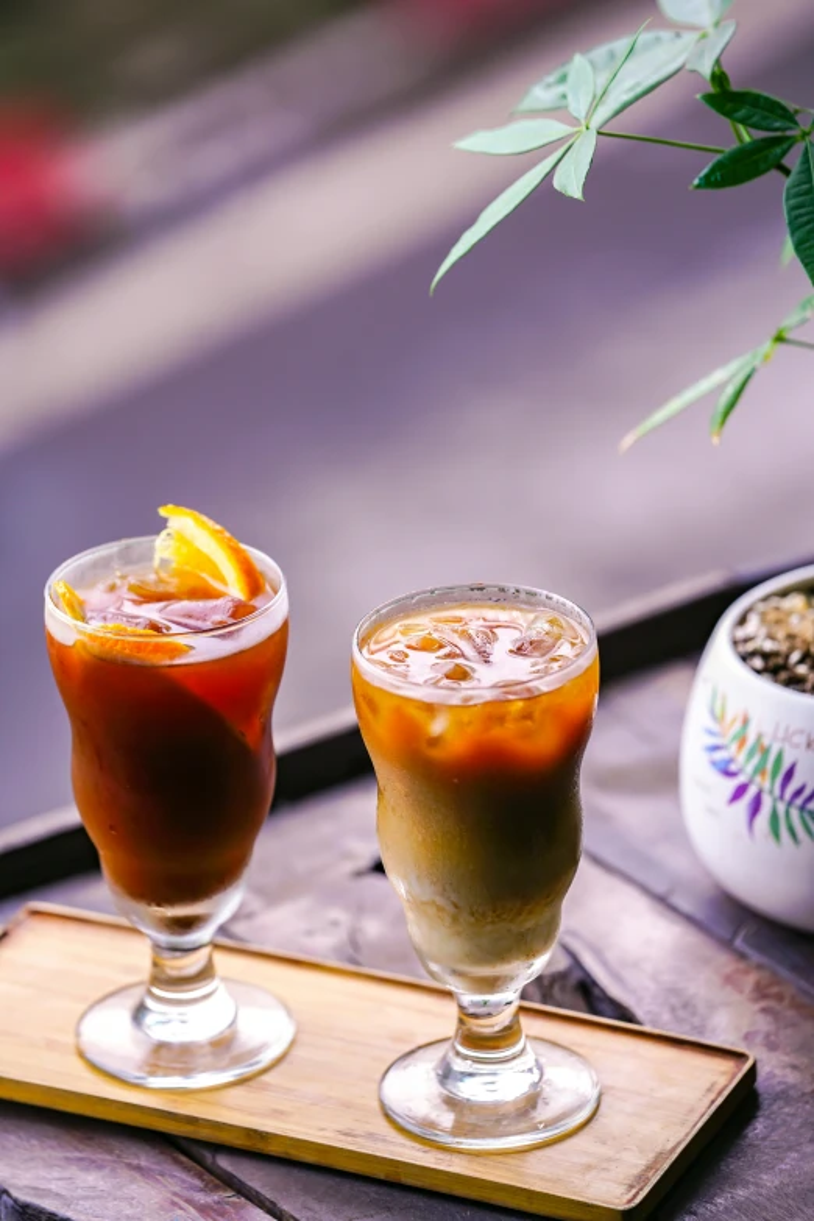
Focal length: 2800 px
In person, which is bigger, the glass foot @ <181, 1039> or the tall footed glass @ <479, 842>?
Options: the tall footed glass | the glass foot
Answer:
the tall footed glass
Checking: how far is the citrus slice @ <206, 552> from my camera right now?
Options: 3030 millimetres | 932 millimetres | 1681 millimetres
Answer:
932 millimetres
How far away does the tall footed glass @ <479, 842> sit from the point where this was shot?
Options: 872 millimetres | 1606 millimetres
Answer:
872 millimetres
